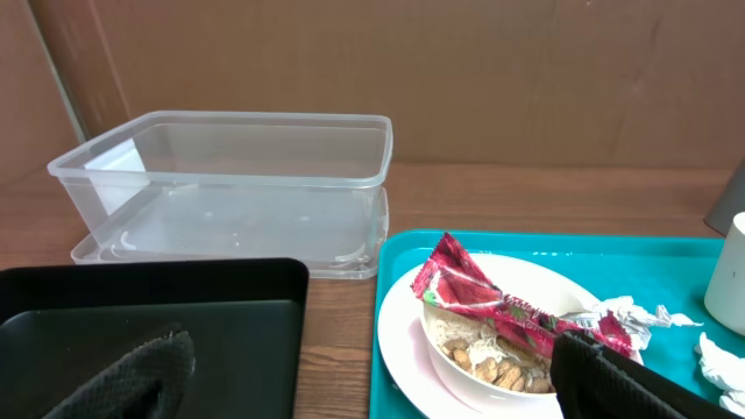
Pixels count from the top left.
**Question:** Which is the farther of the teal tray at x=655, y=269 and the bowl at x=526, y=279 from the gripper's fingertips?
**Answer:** The teal tray

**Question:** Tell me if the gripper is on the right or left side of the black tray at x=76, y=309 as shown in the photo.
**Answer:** Right

